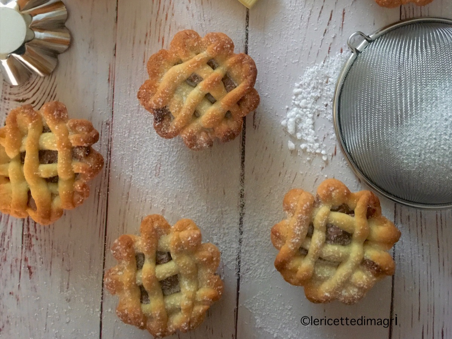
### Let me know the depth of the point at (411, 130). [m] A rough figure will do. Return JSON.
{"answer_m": 0.35}

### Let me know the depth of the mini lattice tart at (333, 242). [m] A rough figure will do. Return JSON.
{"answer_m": 0.37}

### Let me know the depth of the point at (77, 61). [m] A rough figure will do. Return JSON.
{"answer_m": 0.40}

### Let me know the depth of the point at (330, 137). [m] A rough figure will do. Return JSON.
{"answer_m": 0.40}

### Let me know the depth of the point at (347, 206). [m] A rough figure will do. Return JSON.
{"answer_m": 0.37}

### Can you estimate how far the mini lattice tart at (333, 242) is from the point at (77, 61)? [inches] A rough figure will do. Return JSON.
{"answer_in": 8}

